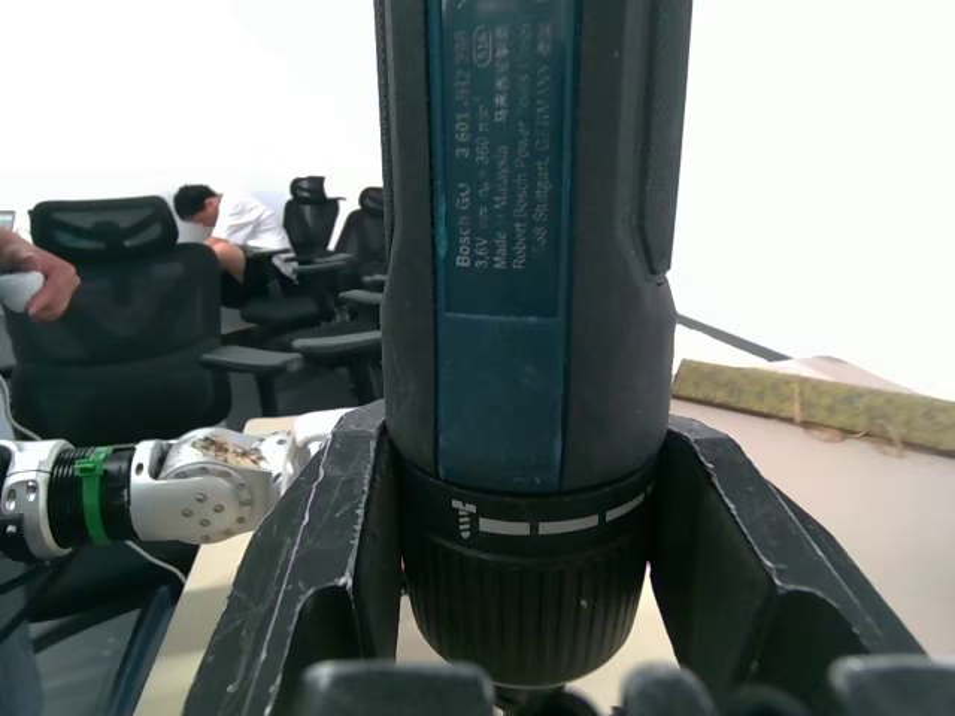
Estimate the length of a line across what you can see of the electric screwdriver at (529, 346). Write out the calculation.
True size ≈ 3.4 cm
Endpoints: (384, 346), (672, 346)
Size in the image = 672 − 384 = 288 px
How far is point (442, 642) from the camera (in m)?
0.083
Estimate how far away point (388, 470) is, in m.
0.073
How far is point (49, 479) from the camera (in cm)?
32.7
